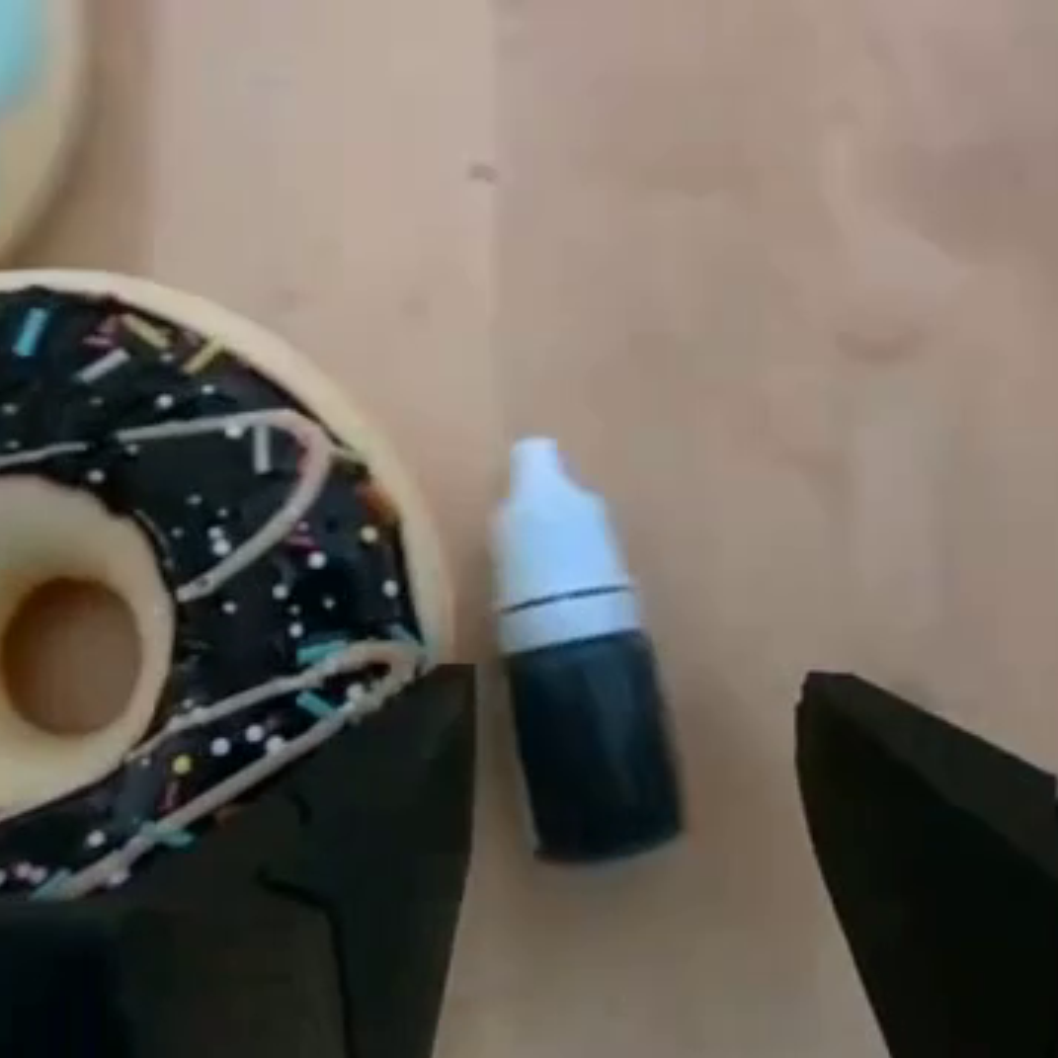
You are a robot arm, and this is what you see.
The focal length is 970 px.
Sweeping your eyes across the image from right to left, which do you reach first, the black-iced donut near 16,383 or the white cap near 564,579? The white cap.
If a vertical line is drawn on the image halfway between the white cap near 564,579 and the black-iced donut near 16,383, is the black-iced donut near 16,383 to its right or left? Left.
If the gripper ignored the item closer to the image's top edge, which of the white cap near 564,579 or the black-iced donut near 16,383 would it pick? The white cap.
